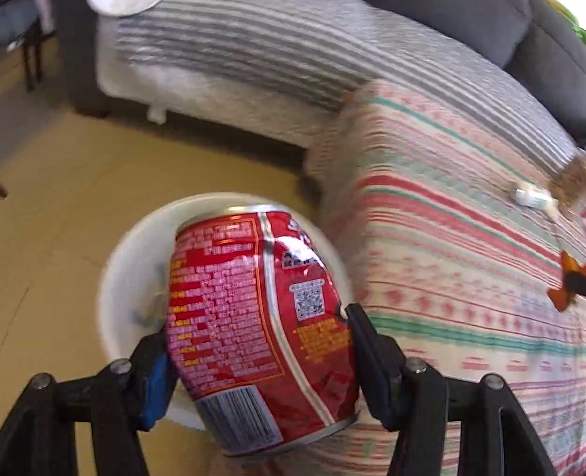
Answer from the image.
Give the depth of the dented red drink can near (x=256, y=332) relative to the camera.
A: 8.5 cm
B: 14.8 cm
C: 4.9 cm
A

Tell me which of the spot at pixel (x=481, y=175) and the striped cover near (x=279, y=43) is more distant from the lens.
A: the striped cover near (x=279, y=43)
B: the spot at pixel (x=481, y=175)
A

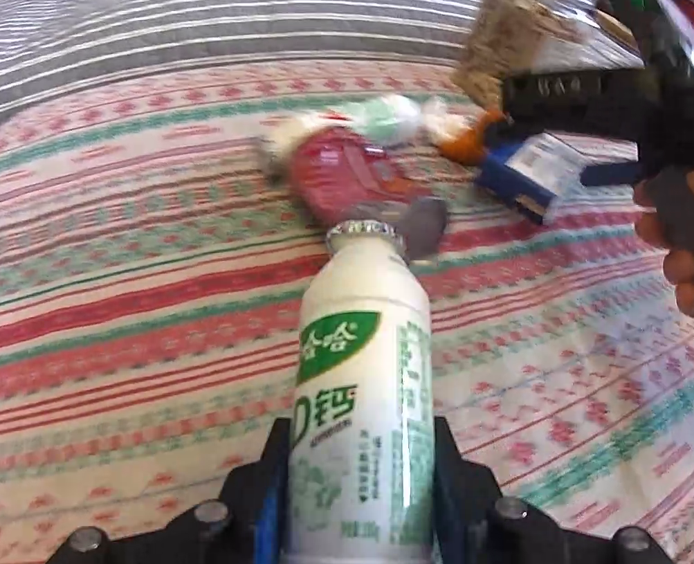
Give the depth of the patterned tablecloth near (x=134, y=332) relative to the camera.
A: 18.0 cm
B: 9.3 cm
A

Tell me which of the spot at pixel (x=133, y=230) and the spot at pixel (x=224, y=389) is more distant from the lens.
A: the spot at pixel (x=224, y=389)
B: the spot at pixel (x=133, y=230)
B

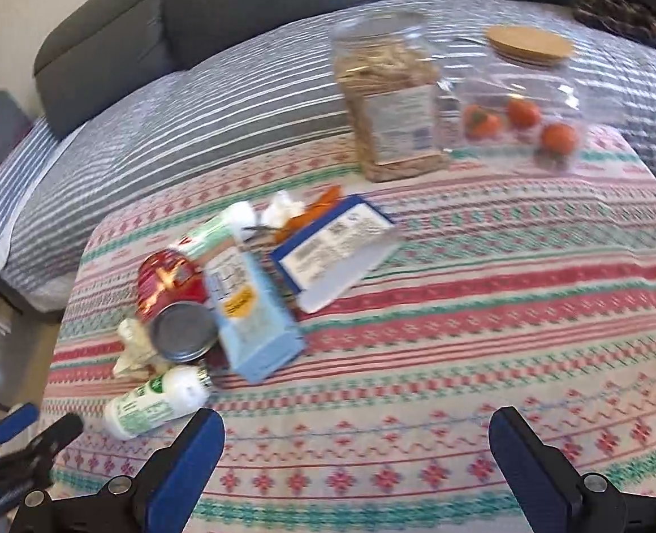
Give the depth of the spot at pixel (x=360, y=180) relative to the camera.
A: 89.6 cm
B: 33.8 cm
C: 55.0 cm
B

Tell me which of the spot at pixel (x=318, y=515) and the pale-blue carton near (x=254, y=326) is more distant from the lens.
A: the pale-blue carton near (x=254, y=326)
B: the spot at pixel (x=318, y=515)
A

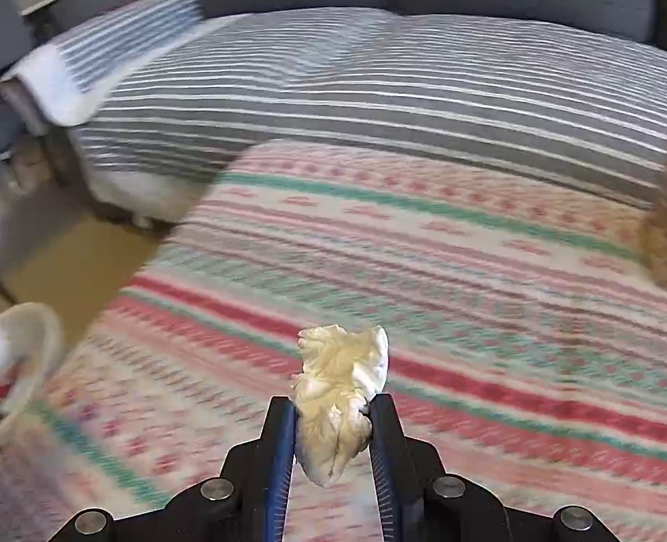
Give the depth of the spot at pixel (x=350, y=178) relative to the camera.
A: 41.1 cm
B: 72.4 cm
A

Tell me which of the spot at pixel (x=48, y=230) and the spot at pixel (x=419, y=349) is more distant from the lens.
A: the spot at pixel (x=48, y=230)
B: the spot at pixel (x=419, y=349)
A

